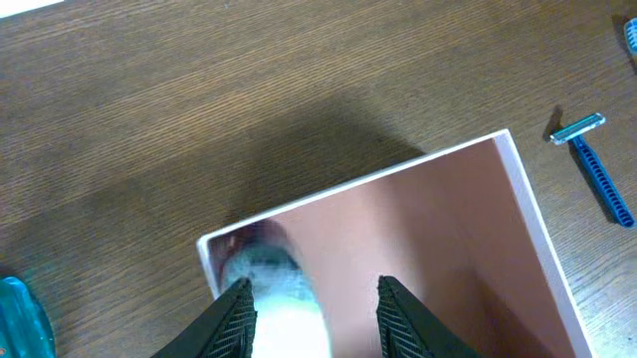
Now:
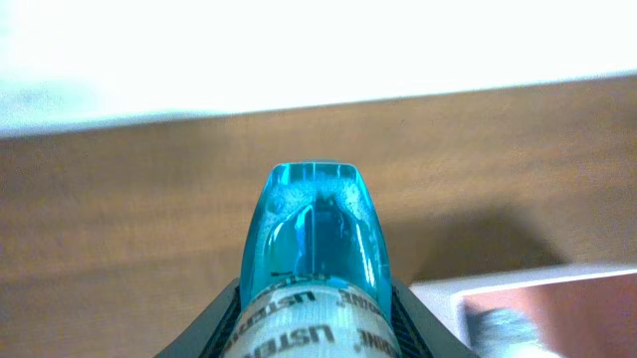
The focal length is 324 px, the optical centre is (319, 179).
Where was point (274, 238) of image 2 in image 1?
moved
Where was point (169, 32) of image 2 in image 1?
out of view
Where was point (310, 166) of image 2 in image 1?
moved
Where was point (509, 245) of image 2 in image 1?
[340, 147]
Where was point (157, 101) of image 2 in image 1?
out of view
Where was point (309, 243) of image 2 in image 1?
moved
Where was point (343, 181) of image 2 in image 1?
moved
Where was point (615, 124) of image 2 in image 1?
out of view
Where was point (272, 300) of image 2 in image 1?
moved
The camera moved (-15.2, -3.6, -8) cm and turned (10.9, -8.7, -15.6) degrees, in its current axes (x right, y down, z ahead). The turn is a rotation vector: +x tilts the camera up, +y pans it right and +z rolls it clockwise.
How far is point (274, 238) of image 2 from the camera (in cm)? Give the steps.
Match in image 1: it moved, so can't triangulate
Depth by eye ~ 8.1 cm
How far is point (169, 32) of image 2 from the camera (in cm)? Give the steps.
Match in image 1: out of view, so can't triangulate
Depth by eye ~ 26.8 cm
